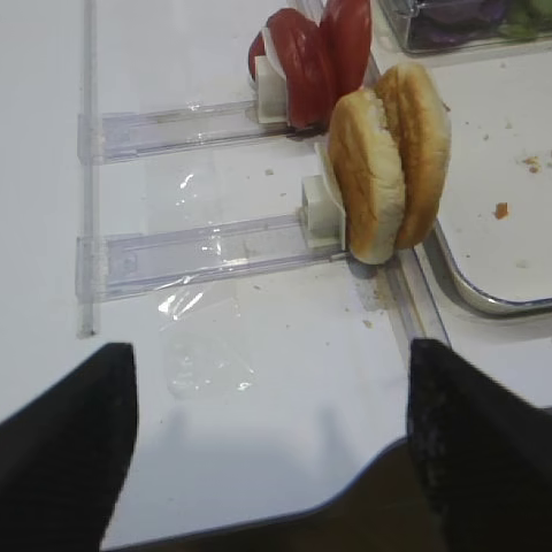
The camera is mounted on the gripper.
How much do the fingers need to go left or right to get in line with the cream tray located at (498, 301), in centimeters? 11.8 centimeters to the right.
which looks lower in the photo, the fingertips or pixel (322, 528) Pixel (322, 528).
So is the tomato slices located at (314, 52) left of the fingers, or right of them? Right.
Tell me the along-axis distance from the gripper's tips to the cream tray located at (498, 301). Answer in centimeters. 15.6 centimeters.
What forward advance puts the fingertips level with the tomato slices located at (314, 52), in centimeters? 25.5 centimeters.
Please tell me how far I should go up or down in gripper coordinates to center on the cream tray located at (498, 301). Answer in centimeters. 6.0 centimeters down.
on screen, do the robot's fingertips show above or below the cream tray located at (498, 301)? Below.
